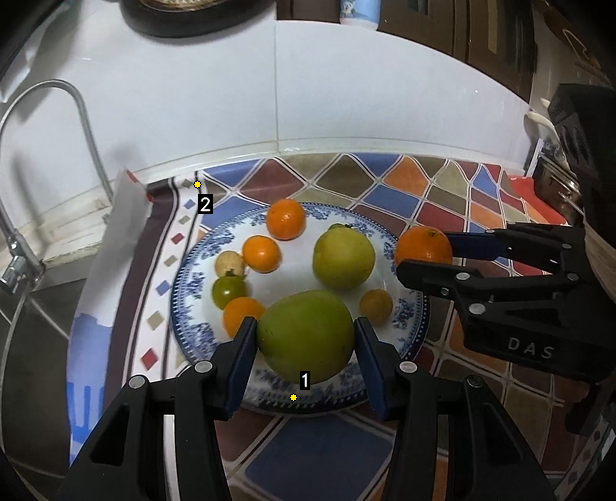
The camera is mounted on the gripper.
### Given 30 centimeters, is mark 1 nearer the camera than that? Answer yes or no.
Yes.

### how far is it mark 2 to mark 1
Around 28.5 centimeters.

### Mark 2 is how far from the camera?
The depth is 28.8 centimeters.

